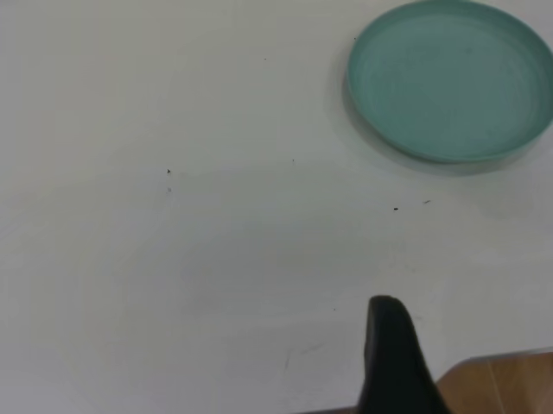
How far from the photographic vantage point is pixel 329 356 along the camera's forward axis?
408 mm

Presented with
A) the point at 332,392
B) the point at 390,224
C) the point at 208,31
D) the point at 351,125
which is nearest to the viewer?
the point at 332,392

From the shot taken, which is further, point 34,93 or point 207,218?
point 34,93

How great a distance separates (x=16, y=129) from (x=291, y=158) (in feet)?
0.879

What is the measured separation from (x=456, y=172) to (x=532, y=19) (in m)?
0.210

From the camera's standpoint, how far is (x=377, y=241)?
45.0 cm

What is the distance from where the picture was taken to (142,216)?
46.9 cm

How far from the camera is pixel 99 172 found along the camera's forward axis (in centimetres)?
49.1

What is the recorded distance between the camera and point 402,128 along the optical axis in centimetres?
50.0

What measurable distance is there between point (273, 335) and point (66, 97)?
0.320m

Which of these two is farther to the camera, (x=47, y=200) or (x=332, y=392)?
(x=47, y=200)

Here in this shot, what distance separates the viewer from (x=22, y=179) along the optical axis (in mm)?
490

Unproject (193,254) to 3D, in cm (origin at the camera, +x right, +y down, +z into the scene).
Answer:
(-7.6, 3.5, 45.0)

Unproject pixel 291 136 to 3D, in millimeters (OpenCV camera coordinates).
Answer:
(9, -73, 502)

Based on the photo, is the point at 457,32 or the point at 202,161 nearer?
the point at 202,161

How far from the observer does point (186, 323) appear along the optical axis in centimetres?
42.4

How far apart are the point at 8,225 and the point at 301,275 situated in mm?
262

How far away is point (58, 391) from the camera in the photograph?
40.4cm

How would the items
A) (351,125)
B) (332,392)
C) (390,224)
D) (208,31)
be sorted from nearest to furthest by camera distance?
(332,392), (390,224), (351,125), (208,31)

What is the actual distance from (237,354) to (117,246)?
14.1 centimetres

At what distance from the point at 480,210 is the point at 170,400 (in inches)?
11.74

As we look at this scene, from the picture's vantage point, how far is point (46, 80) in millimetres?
544

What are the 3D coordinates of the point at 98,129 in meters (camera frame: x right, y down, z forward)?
(-0.177, -0.081, 0.513)
